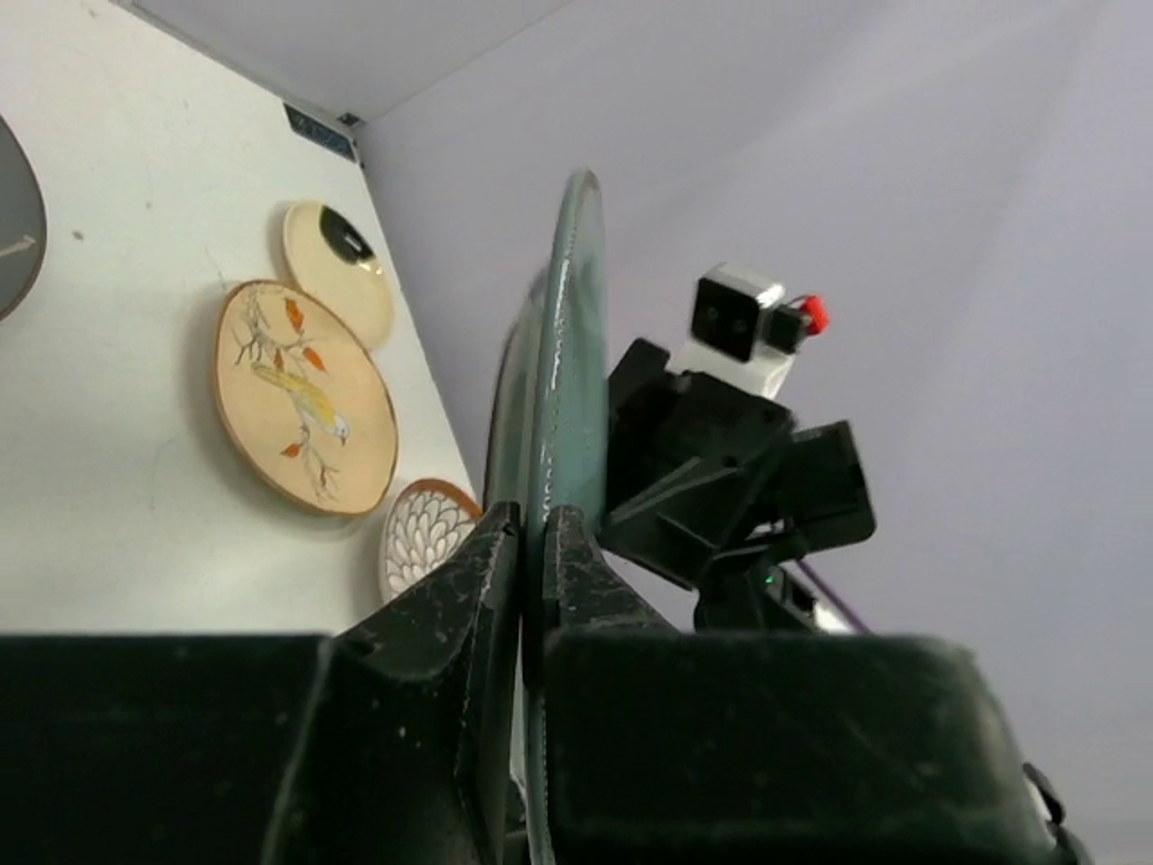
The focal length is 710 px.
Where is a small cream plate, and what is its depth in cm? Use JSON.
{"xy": [339, 271], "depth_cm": 69.0}
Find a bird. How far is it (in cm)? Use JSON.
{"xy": [307, 399], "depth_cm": 57.7}
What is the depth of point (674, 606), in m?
0.795
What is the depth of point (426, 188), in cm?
85.9
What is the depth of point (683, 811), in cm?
2.9
